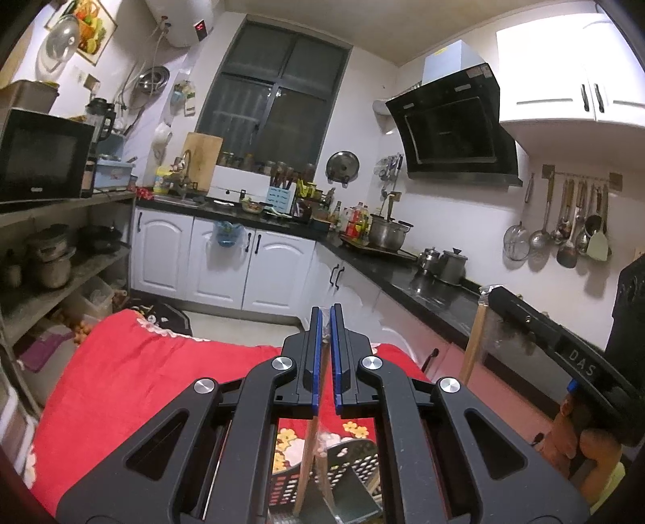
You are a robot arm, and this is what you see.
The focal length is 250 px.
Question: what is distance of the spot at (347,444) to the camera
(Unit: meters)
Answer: 0.2 metres

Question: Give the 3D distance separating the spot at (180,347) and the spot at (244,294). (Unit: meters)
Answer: 1.2 metres

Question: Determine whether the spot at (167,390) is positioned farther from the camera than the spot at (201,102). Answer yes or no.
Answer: No

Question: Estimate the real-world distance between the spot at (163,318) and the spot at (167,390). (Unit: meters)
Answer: 1.2 metres

